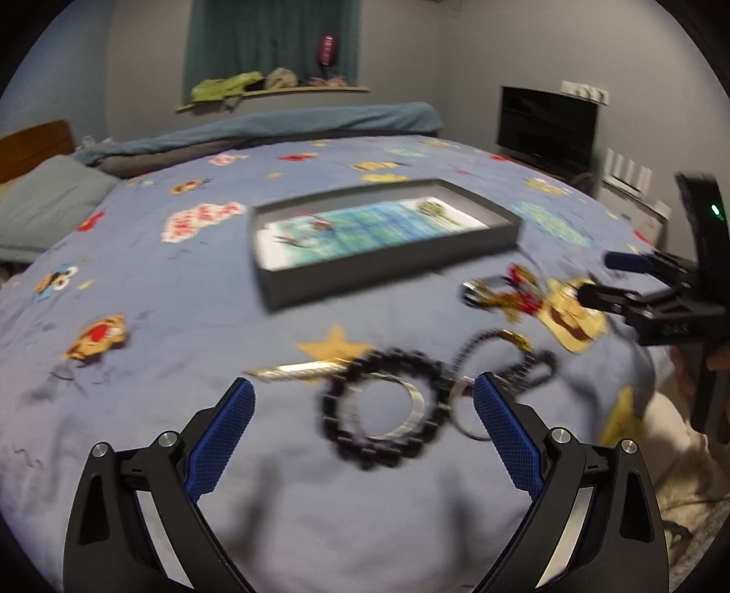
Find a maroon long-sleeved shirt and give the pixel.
Maroon long-sleeved shirt not visible
Locate the bedspread and estimate the distance from the camera (cm).
x=183, y=329, 20.4 cm
